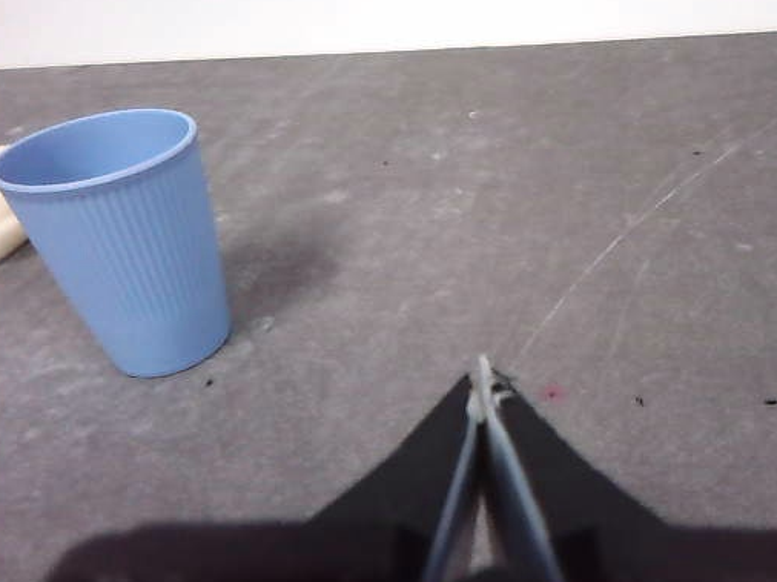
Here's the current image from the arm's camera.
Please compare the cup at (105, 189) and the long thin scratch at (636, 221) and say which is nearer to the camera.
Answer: The cup
